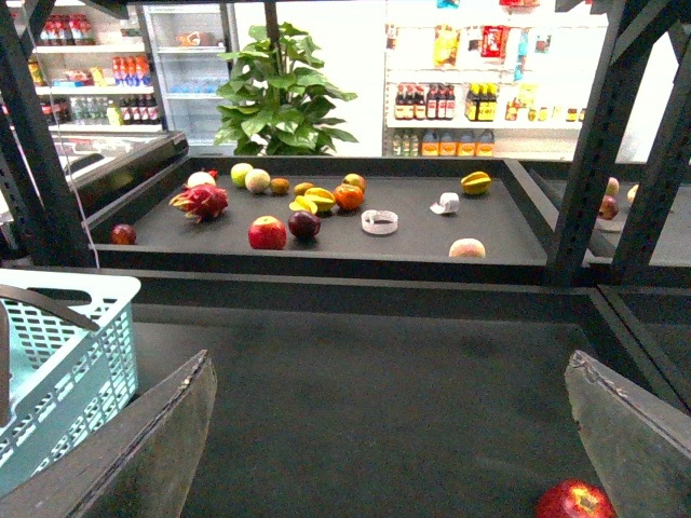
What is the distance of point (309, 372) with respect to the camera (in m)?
0.702

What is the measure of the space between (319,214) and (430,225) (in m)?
0.318

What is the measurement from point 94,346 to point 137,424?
54.8 centimetres

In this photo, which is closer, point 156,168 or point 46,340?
point 46,340

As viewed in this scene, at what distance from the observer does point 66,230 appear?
0.896m

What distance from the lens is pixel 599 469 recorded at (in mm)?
86

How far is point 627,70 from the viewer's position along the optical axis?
0.619m

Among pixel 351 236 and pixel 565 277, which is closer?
pixel 565 277

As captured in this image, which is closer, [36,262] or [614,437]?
[614,437]

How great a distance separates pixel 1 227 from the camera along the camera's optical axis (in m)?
0.881

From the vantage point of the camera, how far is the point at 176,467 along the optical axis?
8.1 cm

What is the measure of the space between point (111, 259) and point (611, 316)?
0.985 meters

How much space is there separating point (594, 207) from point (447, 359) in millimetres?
364

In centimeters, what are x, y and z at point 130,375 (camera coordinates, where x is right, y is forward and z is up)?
(-32.3, 63.8, -16.6)

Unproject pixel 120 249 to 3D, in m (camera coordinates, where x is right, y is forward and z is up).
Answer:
(-0.483, 0.916, 0.031)

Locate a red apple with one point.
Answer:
[574,500]

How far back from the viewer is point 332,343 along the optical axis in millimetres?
764

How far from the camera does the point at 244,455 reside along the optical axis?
57.5cm
